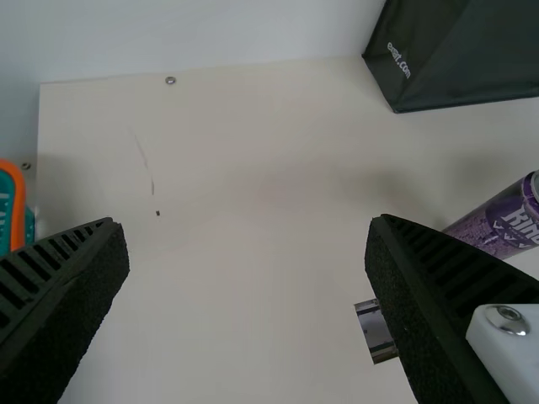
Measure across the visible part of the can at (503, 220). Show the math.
Real size ≈ 5.2 cm
Edges: (490, 199), (523, 250)
Size in pixels = √((523 − 490)² + (250 − 199)²) = 61 px
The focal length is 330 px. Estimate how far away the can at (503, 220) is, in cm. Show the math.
Distance = focal length × real size / size in pixels = 330 × 5.2 / 61 = 28.1 cm
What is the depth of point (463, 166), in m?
0.460
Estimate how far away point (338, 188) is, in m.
0.417
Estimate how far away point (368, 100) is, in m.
0.497
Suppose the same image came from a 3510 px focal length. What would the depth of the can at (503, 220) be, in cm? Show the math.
Distance = focal length × real size / size in pixels = 3510 × 5.2 / 61 = 299.2 cm
